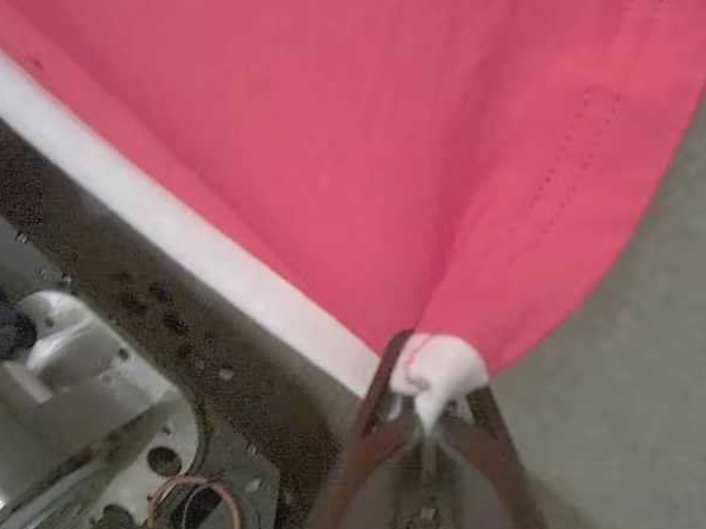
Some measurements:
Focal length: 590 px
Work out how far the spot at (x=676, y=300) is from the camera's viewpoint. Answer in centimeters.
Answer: 12.1 cm
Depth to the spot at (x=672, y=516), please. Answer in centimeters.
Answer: 14.7 cm
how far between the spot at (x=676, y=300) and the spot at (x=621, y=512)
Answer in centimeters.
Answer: 7.1 cm
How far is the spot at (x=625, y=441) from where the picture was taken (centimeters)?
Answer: 14.3 cm
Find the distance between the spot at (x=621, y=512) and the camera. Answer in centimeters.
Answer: 15.4 cm
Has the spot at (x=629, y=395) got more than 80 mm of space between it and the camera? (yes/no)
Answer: Yes
